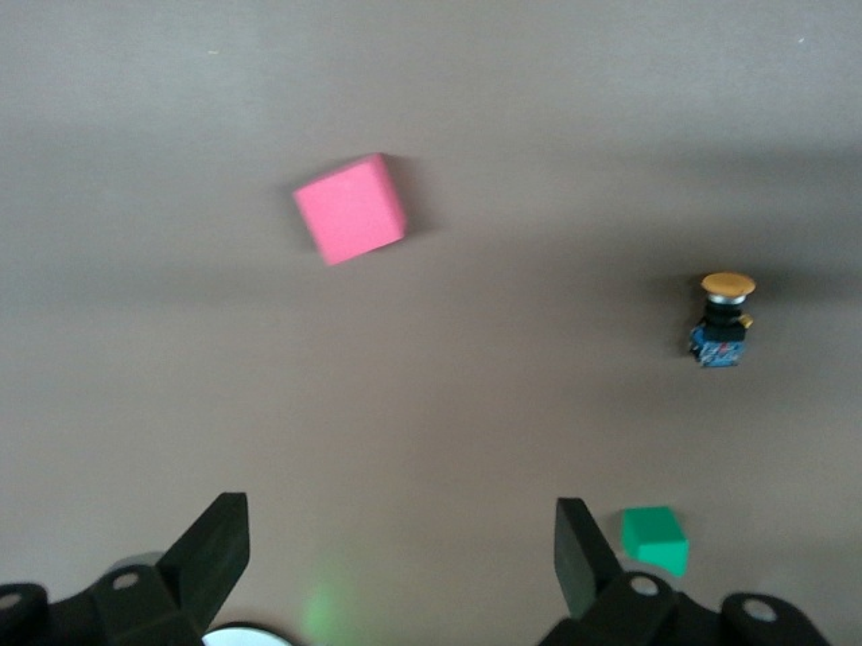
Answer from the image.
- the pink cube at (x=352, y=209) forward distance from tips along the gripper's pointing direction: 22 cm
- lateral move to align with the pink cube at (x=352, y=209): 5 cm to the left
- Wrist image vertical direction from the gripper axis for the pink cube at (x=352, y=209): Up
